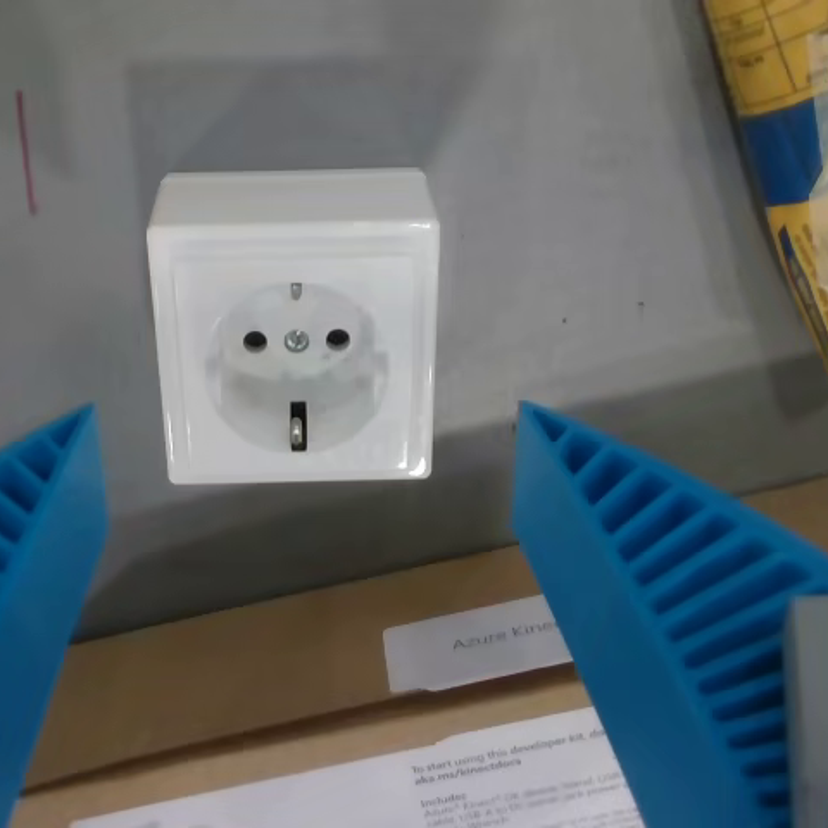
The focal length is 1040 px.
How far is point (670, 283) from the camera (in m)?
0.268
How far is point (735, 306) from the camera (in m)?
0.271
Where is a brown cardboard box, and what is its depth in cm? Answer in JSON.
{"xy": [261, 690], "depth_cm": 27.0}
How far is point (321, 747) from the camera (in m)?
0.256
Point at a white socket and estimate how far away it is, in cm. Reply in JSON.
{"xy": [292, 276], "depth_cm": 21.5}
